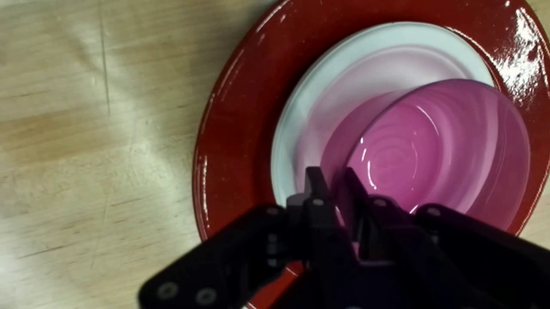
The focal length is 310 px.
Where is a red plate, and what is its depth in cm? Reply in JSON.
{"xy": [304, 25], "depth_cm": 16.5}
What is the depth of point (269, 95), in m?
0.174
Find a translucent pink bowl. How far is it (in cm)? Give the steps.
Pixel: (430, 142)
Edge pixels: (336, 128), (528, 162)
Size in pixels = sqrt((528 - 336)^2 + (162 - 128)^2) = 195 px
Actual size: about 12.8 cm
Depth = focal length * actual size / size in pixels = 310 * 12.8 / 195 = 20.3 cm
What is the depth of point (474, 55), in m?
0.195
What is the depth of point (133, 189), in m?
0.185
